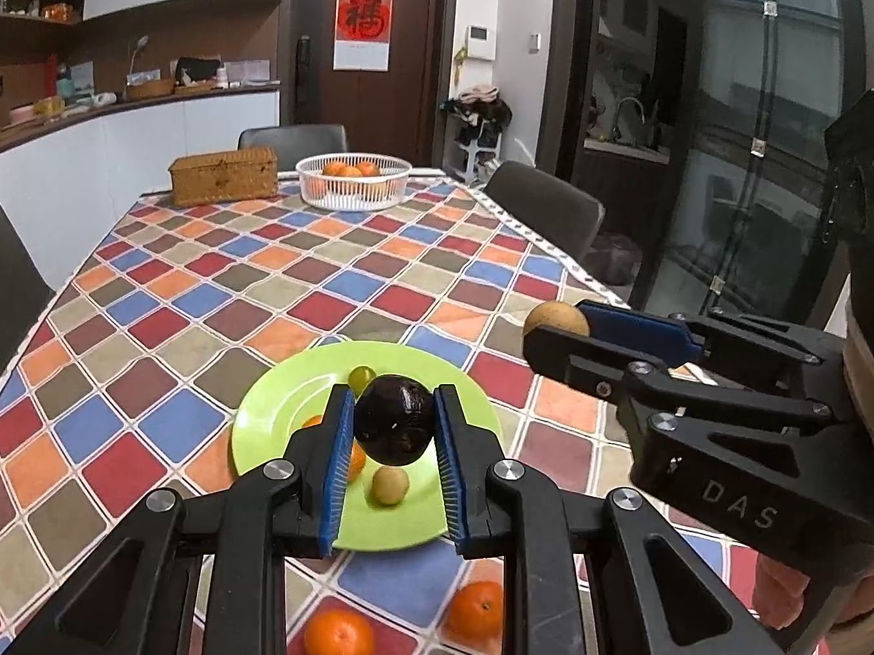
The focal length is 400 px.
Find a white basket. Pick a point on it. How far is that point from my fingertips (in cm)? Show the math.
Where the fingertips would meet: pixel (392, 398), depth ≈ 13.1 cm
White basket: pixel (327, 193), depth ≈ 79.2 cm
Forward = object depth - fingertip depth = 79.2 - 13.1 = 66.1 cm
Right of the fingertips ≈ -13.5 cm
Down from the fingertips ≈ -24.5 cm
Total distance = √(forward² + right² + down²) = √(66.1² + (-13.5)² + (-24.5)²) = 71.8 cm
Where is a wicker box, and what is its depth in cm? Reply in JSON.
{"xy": [223, 175], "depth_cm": 79.3}
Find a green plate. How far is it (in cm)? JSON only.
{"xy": [291, 393], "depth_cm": 33.7}
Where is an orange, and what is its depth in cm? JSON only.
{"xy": [474, 614], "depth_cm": 16.7}
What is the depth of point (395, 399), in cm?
11.0
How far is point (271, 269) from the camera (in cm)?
55.9
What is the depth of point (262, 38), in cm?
163.9
